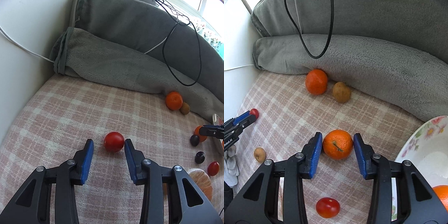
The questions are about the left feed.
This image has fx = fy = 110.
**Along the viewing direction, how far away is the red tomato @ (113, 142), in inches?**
Roughly 4.6 inches.

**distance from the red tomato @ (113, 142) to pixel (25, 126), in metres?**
Roughly 0.125 metres in a straight line.

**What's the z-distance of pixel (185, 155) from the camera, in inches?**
5.8 inches, roughly.

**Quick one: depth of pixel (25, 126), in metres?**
I'd estimate 0.111 metres.

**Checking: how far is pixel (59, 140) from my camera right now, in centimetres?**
Estimated at 11.7 centimetres.

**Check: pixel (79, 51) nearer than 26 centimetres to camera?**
yes

